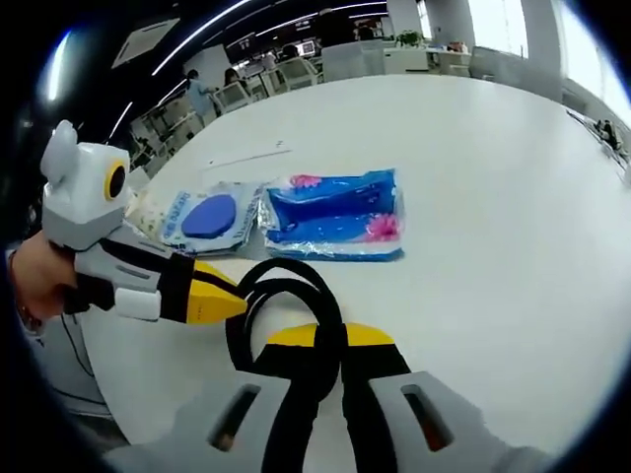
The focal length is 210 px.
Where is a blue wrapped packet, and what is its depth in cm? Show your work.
Position in the image: (330, 213)
Edge pixels: (258, 222), (402, 213)
Size in pixels = sqrt((402 - 258)**2 + (222 - 213)**2) = 144 px
Real size ~ 13.5 cm
Distance = focal length * real size / size in pixels = 210 * 13.5 / 144 = 19.7 cm
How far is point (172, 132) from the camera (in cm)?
349.1
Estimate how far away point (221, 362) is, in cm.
13.5
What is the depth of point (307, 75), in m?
2.051
